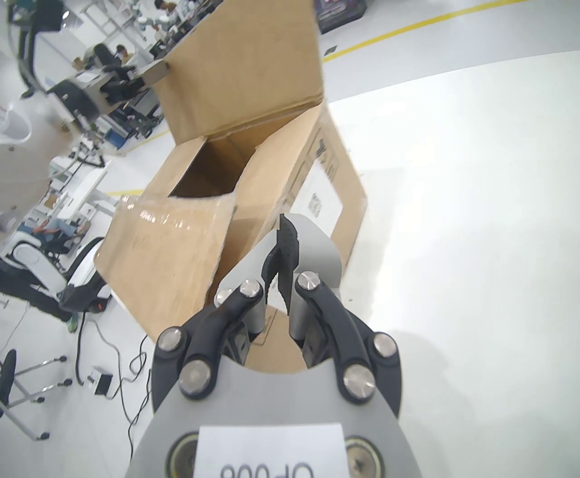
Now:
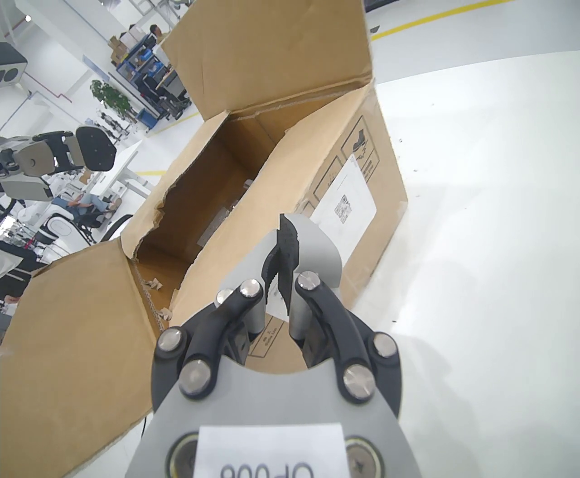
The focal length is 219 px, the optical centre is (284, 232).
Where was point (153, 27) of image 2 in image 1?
[119, 47]
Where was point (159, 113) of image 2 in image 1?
[127, 132]
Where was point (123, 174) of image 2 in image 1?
[92, 196]
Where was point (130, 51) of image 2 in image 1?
hidden
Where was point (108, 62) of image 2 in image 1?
hidden
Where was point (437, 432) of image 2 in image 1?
hidden
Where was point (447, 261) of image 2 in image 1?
[400, 244]
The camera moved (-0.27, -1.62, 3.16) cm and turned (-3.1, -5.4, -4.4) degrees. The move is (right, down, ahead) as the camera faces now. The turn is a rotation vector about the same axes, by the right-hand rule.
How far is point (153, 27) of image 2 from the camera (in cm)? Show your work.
Same point in image 1: (119, 47)
Lens distortion: too large to triangulate
Estimated depth ≈ 421.0 cm
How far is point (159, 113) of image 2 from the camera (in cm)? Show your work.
Same point in image 1: (127, 132)
Lens distortion: small
Corrected for the turn = (127, 132) rotated by (3.1, 5.4, 4.4) degrees = (161, 113)
Disparity in x = 161 - 159 = 2 px, too small to triangulate
Estimated depth ≈ 496.8 cm
